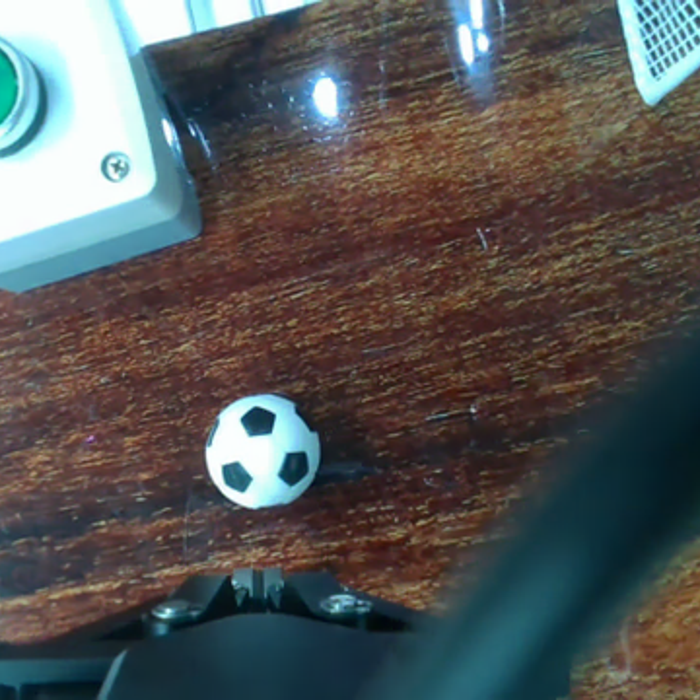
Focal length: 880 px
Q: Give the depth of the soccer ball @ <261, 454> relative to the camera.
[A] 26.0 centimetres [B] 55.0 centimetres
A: [A] 26.0 centimetres
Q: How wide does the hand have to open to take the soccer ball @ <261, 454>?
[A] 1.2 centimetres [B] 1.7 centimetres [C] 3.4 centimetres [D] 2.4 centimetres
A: [C] 3.4 centimetres
